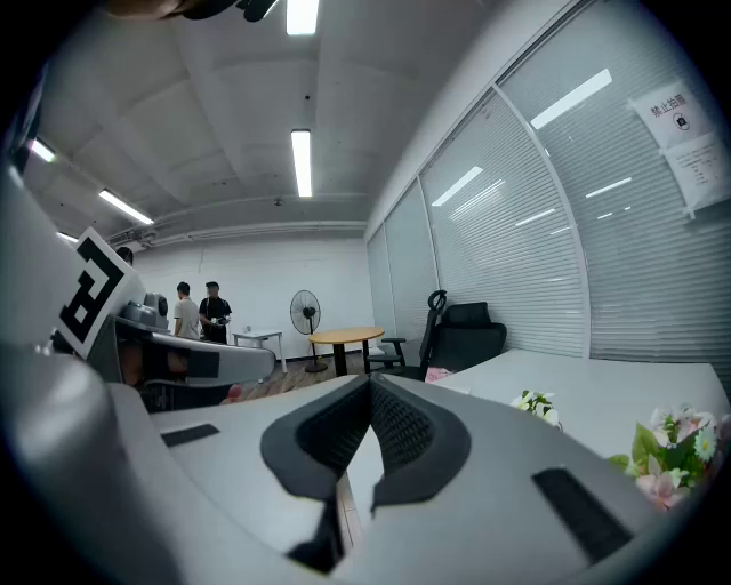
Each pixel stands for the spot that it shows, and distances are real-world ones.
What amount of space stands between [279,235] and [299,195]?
3.748ft

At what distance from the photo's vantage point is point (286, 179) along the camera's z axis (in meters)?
2.637

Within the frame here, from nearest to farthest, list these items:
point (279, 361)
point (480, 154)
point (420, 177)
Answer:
point (480, 154)
point (420, 177)
point (279, 361)

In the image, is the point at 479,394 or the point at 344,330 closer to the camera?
the point at 479,394

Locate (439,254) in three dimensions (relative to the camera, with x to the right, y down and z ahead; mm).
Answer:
(626, -310, 1443)

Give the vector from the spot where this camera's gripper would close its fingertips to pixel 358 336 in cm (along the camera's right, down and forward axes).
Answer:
(-10.2, 46.2, 174.0)

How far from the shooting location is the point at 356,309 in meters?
3.386

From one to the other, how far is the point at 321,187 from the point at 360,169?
2.748 feet

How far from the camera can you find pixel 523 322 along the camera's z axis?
0.741m

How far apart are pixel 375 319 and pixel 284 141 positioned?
11.046 feet

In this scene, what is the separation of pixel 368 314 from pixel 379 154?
2856mm

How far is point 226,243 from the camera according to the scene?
3022mm

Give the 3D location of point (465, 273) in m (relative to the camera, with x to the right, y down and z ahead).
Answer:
(0.712, -0.115, 1.164)

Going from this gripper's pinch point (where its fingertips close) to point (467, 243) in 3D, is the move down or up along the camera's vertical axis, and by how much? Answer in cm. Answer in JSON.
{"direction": "up", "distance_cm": 37.9}

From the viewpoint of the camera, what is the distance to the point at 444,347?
1.084 meters

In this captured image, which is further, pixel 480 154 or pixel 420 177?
pixel 420 177

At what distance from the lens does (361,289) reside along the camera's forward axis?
3.461 metres

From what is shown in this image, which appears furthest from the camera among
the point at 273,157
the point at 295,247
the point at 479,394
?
the point at 295,247

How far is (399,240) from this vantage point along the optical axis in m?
2.155

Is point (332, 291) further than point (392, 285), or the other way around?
point (332, 291)

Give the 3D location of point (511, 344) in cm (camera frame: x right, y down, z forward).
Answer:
(83.1, 32.1, 81.0)

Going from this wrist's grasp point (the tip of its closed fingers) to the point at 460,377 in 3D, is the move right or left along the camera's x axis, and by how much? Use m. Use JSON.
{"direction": "right", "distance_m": 0.399}

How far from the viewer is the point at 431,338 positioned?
1126 mm

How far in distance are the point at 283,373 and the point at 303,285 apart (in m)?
1.647

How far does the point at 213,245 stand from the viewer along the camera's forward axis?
2.951 metres

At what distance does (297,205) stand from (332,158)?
4.361 feet

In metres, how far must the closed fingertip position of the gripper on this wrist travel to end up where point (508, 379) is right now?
0.739
